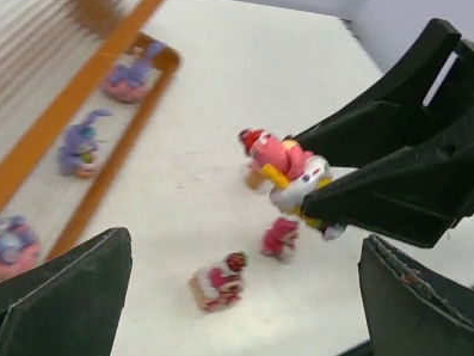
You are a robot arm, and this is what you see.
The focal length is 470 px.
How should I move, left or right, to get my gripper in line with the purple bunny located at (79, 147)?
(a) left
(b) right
(a)

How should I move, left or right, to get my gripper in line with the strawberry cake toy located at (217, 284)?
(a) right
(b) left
(b)

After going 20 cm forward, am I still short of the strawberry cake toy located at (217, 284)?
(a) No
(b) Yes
(a)

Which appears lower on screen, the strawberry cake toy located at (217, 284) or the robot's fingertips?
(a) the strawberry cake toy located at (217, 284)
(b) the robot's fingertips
(a)

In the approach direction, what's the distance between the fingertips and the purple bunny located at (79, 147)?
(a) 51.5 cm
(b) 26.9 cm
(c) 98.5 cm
(b)

